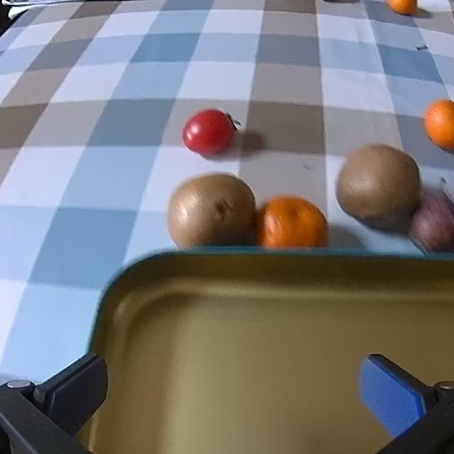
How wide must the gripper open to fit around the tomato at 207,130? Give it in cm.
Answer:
~3.6 centimeters
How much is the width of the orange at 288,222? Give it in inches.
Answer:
~1.6 inches
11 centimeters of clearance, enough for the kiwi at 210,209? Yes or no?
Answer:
yes
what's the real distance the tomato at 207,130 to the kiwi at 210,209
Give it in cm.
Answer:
~9.8 centimeters
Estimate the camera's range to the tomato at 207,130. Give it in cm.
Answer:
~30.1 centimeters
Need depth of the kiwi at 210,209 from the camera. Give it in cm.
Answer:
~22.9 centimeters
